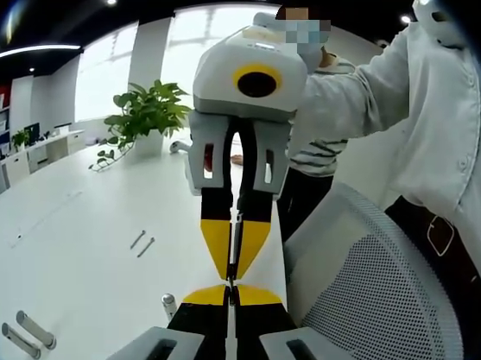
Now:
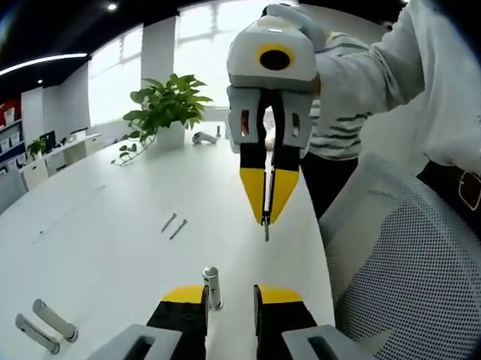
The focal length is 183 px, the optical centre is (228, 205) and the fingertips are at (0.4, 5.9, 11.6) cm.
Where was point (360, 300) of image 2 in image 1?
[319, 325]
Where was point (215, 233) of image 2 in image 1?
[180, 255]
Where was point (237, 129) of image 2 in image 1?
[199, 168]
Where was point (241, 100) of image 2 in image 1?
[205, 129]
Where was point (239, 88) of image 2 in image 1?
[204, 114]
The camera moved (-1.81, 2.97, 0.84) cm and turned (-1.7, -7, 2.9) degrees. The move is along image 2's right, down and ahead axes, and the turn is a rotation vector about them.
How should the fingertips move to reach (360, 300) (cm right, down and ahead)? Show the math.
Match in image 1: (319, 325)
Lens distortion: too large to triangulate
Depth ≈ 17.8 cm
Right of the camera ≈ 18.3 cm
Down from the camera ≈ 13.1 cm
From the fingertips = (right, down, depth) - fingertips = (18.3, 13.1, 17.8) - (0.4, 5.9, 11.6) = (17.9, 7.2, 6.2) cm
Between the fingers? no
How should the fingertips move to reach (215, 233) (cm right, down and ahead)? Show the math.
Match in image 1: (180, 255)
Lens distortion: too large to triangulate
Depth ≈ 29.3 cm
Right of the camera = (x - centre x) · depth / focal length = (215 - 228) · 29.3 / 183 = -2.1 cm
Down from the camera = (y - centre y) · depth / focal length = (233 - 205) · 29.3 / 183 = 4.5 cm
From the fingertips = (right, down, depth) - fingertips = (-2.1, 4.5, 29.3) - (0.4, 5.9, 11.6) = (-2.5, -1.4, 17.7) cm
Between the fingers? no
